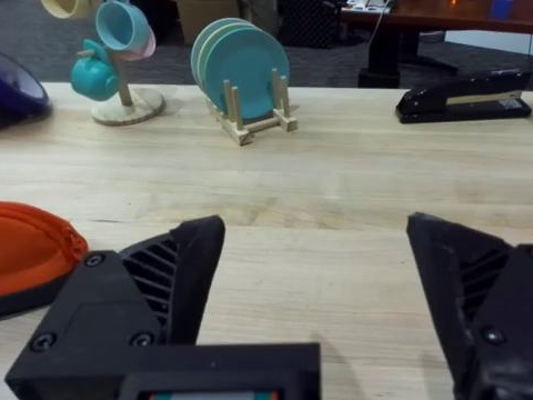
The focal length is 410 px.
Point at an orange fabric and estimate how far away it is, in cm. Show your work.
Pixel: (18, 246)
Opposite edges: (20, 203), (20, 290)
Size in the image = 290 − 203 = 87 px
Actual size ≈ 6.8 cm
Depth = focal length × actual size ÷ size in the image = 410 × 6.8 ÷ 87 = 32.0 cm
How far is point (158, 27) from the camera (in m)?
3.21
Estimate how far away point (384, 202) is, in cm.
42.9
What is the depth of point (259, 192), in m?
0.44
